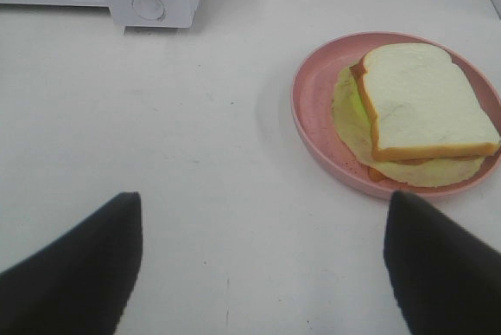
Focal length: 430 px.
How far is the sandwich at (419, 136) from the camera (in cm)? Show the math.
Real size ≈ 14.9 cm
Opposite edges: (370, 51), (447, 184)
Size in the image = √((447 − 370)² + (184 − 51)²) = 154 px
Distance = focal length × real size / size in the image = 430 × 14.9 / 154 = 41.6 cm
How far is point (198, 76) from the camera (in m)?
0.49
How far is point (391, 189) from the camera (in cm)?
38.3
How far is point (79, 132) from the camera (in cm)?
43.7
